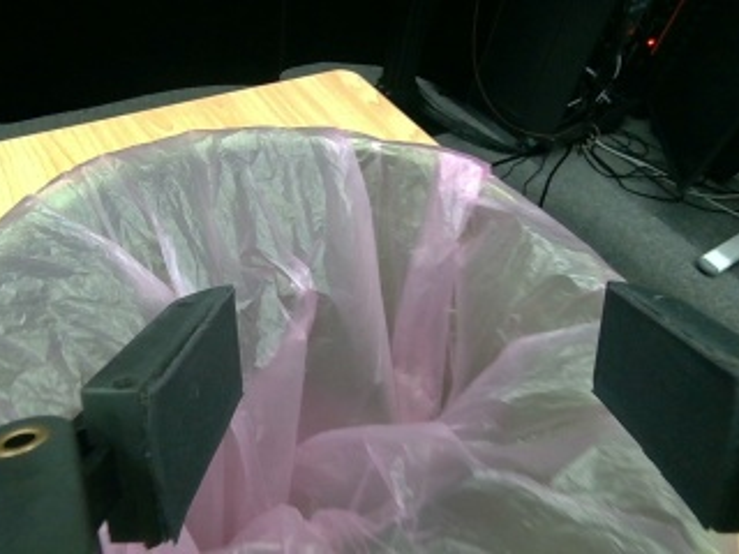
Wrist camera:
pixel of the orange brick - Not in this picture.
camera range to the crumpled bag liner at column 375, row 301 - 0.20 m.
